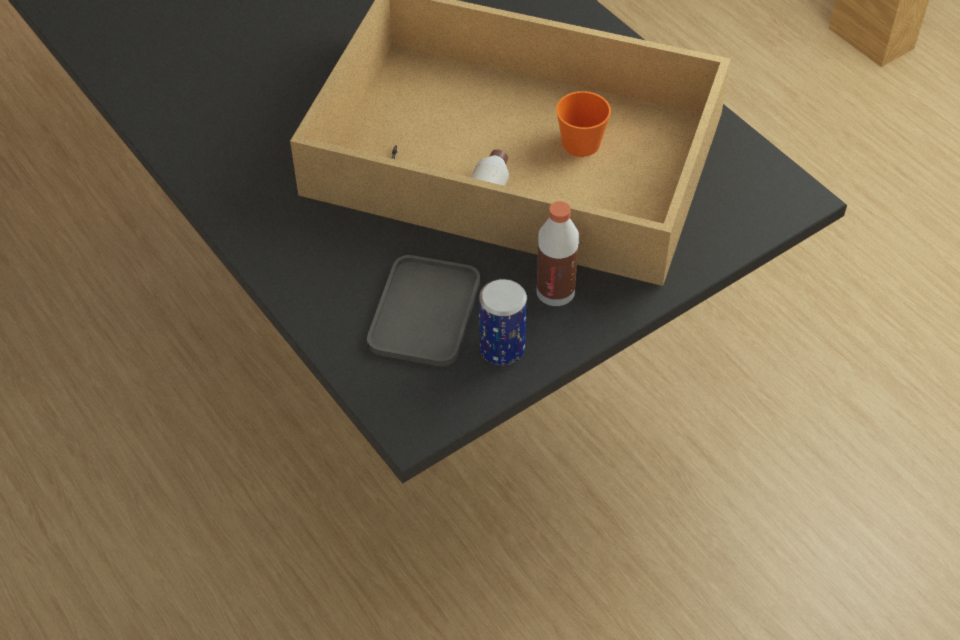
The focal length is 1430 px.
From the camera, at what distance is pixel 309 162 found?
222.2 cm

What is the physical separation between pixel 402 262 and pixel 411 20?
1.643ft

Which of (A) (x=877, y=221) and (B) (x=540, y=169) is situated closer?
(B) (x=540, y=169)

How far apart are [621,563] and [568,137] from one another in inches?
30.66

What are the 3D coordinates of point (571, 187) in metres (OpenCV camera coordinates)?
(0.147, -0.213, 2.295)

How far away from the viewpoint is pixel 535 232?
7.124 ft

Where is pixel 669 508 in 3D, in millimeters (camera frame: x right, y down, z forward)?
(348, 346, 2627)

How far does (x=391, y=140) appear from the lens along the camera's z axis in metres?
2.365

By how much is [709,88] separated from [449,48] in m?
0.457

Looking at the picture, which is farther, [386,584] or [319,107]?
[386,584]

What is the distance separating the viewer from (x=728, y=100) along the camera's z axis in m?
3.314

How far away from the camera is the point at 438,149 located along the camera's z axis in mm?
2351

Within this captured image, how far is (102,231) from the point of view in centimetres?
306.8

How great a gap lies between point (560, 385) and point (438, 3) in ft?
2.407

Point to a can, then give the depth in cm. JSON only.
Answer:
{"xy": [502, 322], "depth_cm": 199.3}

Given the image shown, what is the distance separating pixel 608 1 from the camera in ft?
11.618

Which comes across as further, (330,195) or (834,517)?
(834,517)

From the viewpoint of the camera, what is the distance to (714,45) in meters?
3.435

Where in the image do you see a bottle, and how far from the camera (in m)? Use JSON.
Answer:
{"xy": [557, 256], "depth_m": 2.057}
